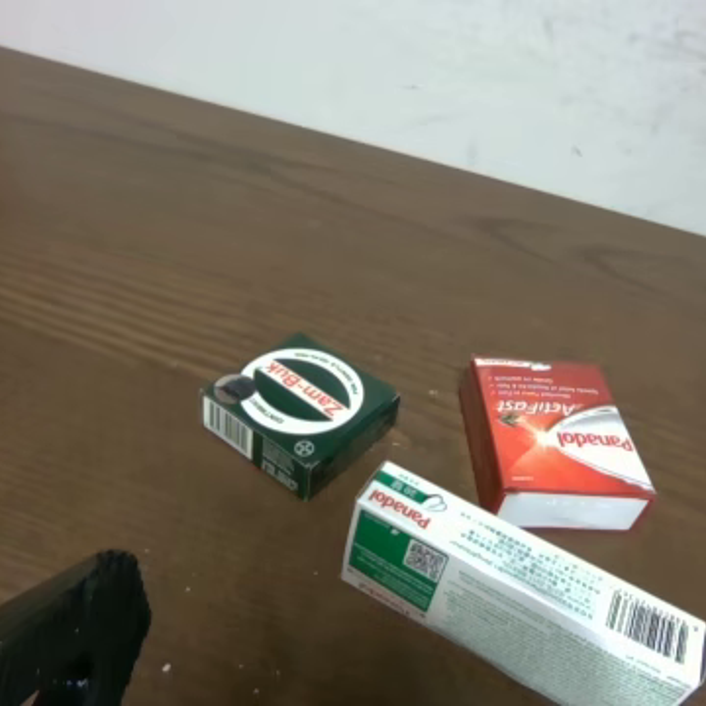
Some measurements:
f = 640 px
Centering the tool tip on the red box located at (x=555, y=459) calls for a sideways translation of 54mm to the right.
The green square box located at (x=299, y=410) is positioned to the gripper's left.
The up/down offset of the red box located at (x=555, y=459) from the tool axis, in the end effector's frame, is 93mm down.
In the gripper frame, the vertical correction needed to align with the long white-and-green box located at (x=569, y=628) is 93mm down.
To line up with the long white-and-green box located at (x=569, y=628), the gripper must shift right.
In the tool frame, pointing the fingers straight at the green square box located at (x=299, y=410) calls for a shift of 58mm to the left and 73mm down.
